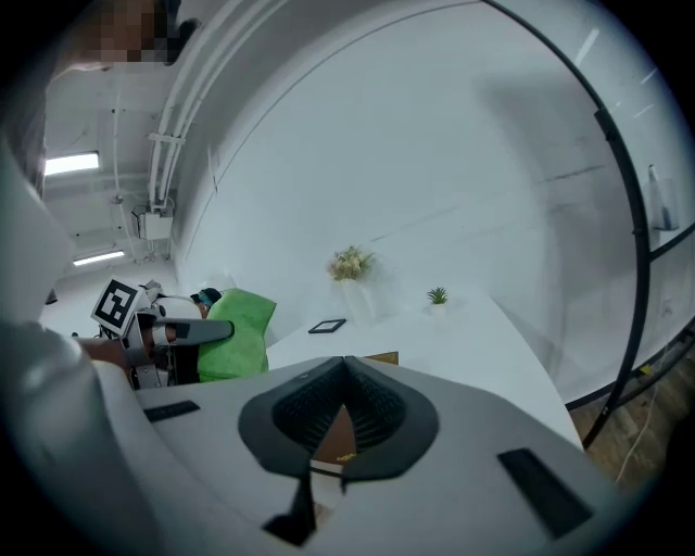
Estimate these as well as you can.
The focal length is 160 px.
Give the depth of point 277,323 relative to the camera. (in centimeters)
It's about 106.3 centimeters away.
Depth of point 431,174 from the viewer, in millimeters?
Roughly 474 millimeters.
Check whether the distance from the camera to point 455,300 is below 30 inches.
yes
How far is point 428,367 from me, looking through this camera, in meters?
Roughly 0.291 meters from the viewpoint.
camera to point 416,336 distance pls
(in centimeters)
It's about 42.8 centimeters away.
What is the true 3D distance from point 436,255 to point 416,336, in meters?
I get 0.283 meters.
